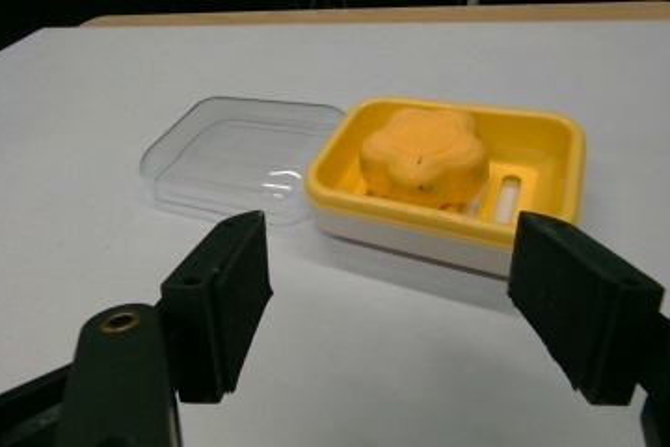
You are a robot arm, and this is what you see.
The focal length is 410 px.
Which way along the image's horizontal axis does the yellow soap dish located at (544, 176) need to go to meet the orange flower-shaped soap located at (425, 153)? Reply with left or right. Left.
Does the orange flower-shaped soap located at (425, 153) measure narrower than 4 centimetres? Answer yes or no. No.
